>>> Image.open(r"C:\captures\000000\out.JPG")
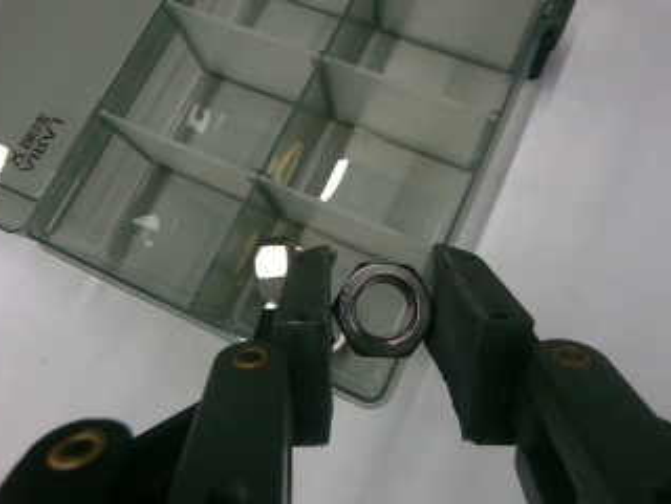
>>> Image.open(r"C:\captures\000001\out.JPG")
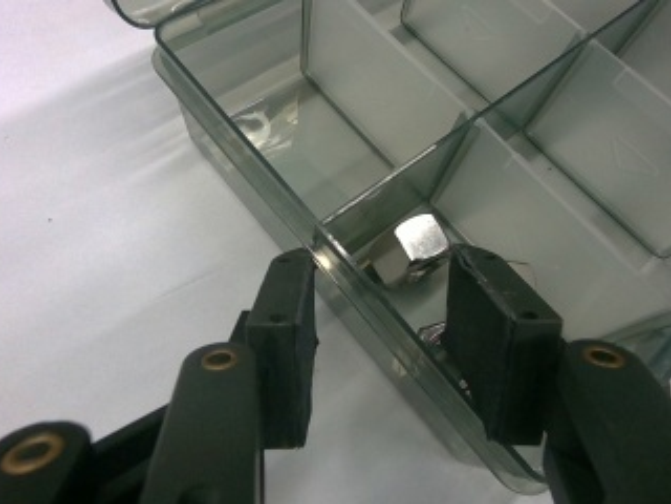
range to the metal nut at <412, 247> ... 0.12 m
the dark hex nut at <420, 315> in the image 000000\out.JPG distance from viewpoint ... 0.09 m
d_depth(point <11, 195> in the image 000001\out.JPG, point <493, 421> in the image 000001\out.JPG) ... 0.06 m
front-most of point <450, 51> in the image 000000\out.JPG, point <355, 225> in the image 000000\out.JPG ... point <355, 225> in the image 000000\out.JPG
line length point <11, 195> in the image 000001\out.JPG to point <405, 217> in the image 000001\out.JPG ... 0.12 m
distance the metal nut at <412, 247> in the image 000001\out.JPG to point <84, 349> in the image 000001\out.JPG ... 0.09 m
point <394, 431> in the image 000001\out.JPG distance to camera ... 0.12 m
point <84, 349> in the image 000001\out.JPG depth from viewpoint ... 0.12 m
